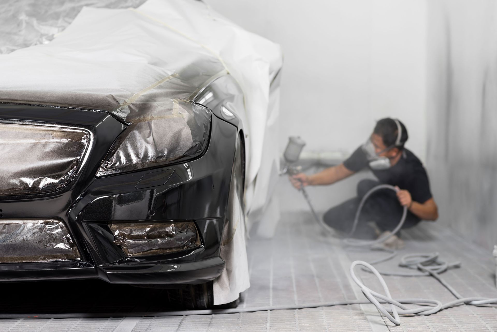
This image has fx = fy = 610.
<question>Hey, how wide's the crouching man?</question>
<answer>Probably around 0.70 metres.</answer>
<question>How far off is the spray gun from whoever took this picture?</question>
<answer>Somewhere near 3.89 metres.</answer>
<question>how far away is the crouching man from the camera in this shot</question>
<answer>It's about 3.87 metres away.</answer>
<question>What's the depth of the respirator mask in this frame?</question>
<answer>About 3.79 metres from the camera.</answer>
<question>Longest dimension, the spray gun vs the respirator mask: which is greater?</question>
<answer>the spray gun</answer>
